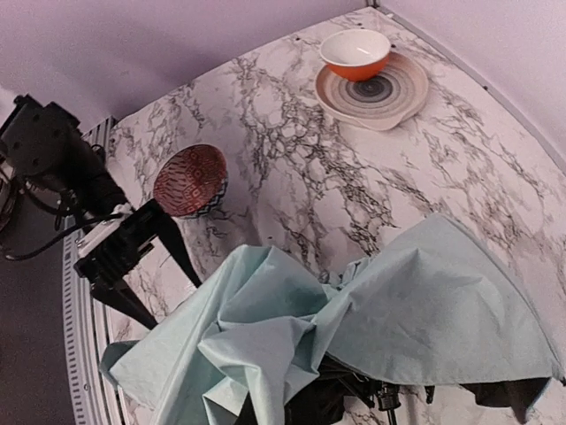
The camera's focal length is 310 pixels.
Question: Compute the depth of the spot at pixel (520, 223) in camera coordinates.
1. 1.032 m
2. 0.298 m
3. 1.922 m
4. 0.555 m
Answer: 2. 0.298 m

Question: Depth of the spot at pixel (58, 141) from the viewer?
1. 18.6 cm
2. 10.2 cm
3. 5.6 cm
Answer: 1. 18.6 cm

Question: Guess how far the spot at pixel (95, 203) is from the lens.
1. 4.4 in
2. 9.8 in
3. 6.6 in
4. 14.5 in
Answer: 2. 9.8 in

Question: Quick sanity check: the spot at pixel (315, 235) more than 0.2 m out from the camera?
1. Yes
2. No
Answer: 1. Yes

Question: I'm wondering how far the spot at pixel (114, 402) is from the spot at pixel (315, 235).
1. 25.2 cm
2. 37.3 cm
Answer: 2. 37.3 cm

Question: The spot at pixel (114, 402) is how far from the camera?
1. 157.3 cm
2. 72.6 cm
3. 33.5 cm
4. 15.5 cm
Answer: 3. 33.5 cm

